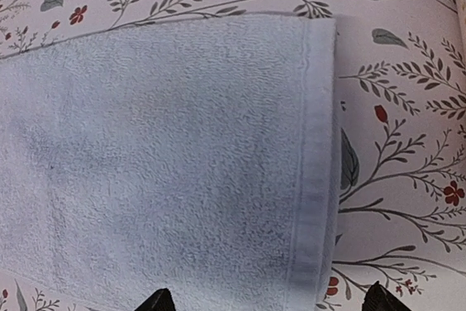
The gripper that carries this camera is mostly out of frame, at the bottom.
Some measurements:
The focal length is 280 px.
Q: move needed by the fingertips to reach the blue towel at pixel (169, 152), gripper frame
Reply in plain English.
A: 5.2 cm to the left, 2.9 cm up and 7.0 cm forward from the fingertips.
